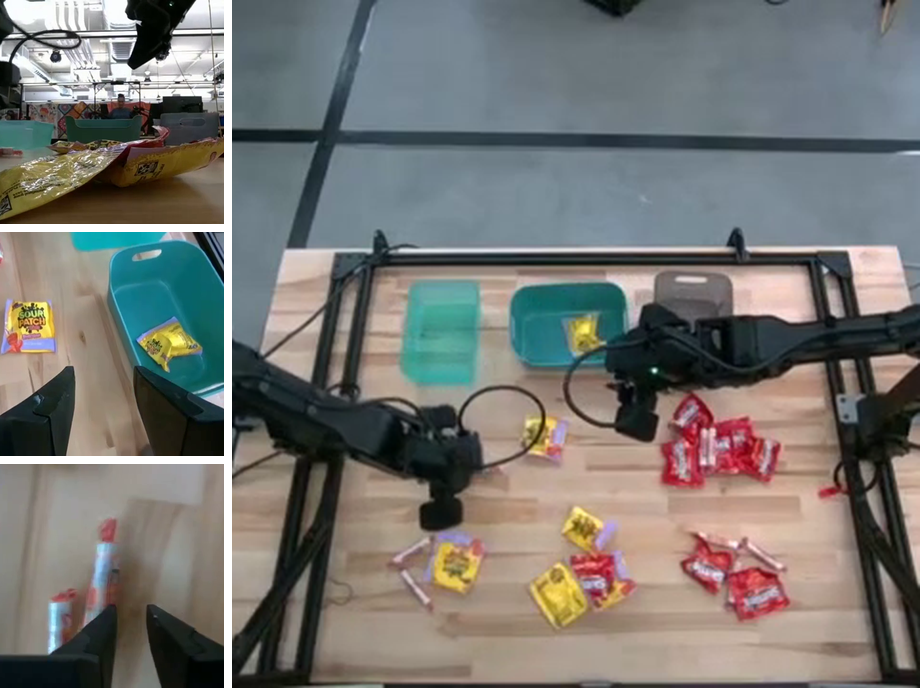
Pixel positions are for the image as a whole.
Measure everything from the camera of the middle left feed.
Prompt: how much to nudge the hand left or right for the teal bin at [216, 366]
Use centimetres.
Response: Right by 16.8 centimetres.

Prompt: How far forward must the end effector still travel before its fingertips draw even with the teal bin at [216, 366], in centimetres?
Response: 16.0 centimetres.

